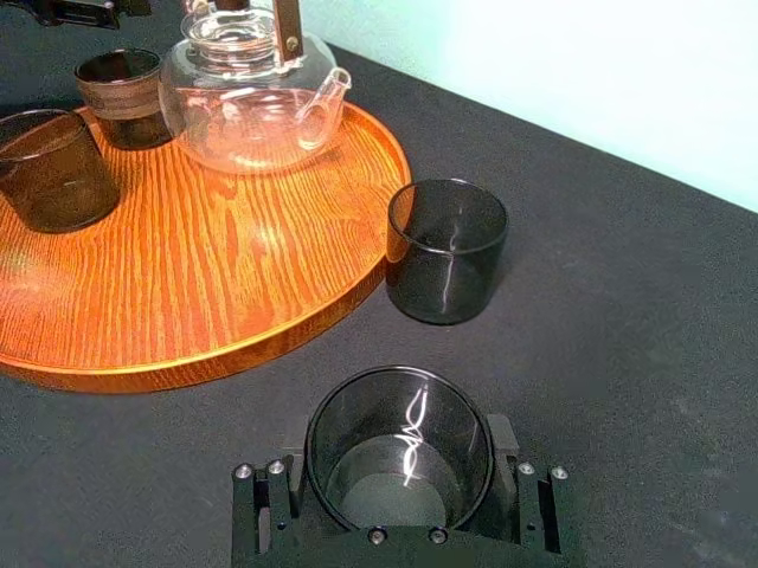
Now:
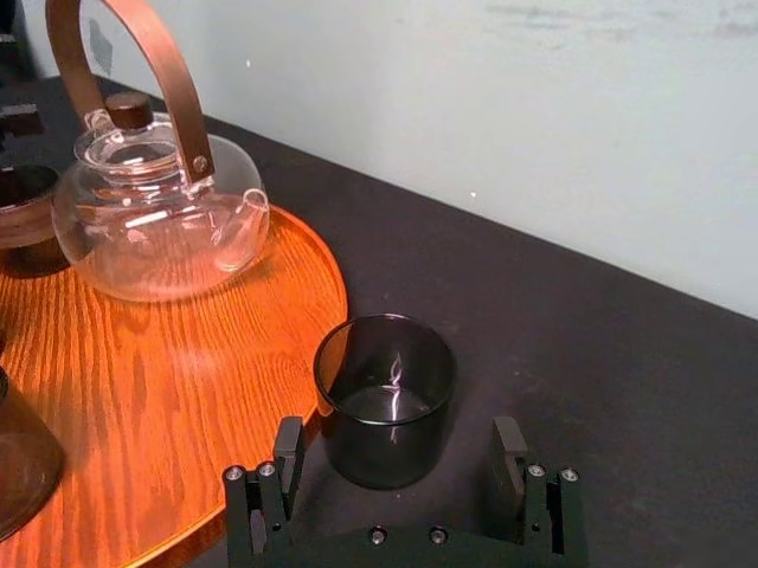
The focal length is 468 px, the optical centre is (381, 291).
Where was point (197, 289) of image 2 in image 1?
[278, 164]
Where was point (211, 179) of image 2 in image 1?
[299, 62]
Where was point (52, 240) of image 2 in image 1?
[156, 115]
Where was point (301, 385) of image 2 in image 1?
[368, 244]
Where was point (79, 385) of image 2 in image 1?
[183, 231]
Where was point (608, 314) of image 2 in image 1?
[651, 212]
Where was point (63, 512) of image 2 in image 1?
[180, 316]
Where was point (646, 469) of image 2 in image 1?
[666, 330]
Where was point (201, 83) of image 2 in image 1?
out of view
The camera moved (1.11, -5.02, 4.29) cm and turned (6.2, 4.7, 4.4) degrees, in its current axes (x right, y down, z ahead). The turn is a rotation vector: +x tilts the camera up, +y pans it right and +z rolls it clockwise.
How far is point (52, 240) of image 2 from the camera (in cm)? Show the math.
In image 1: (156, 115)
Lens distortion: small
Without the rotation = (156, 115) rotated by (-6.2, -4.7, -4.4) degrees = (104, 183)
Disparity in y = 183 - 240 = -57 px
Pixels from centre = 183 - 291 = -108 px
Depth = (focal length * move down - pixels from centre * move ahead) / disparity = (468 * (-5.02) - (-108) * 4.29) / (-57) = (-2349.36 - (-463.32)) / (-57) = -1886.04 / (-57) = 33.1 cm
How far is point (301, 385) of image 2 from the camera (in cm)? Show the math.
In image 1: (368, 244)
Lens distortion: small
Without the rotation = (368, 244) rotated by (-6.2, -4.7, -4.4) degrees = (328, 297)
Disparity in y = 297 - 385 = -88 px
Pixels from centre = 297 - 291 = 6 px
Depth = (focal length * move down - pixels from centre * move ahead) / disparity = (468 * (-5.02) - 6 * 4.29) / (-88) = (-2349.36 - 25.74) / (-88) = -2375.1 / (-88) = 27.0 cm
